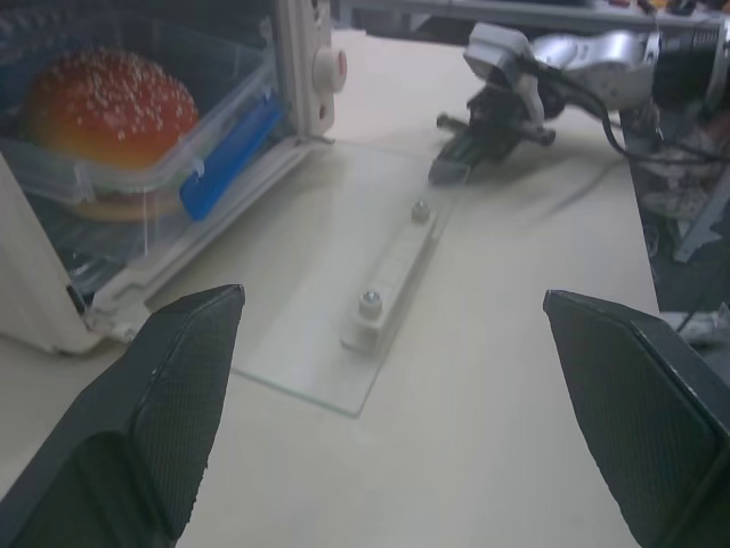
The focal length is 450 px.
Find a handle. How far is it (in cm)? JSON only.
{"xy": [234, 153], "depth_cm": 30.3}
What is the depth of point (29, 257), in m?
0.21
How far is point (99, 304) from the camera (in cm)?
24.0
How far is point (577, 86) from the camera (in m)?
0.37
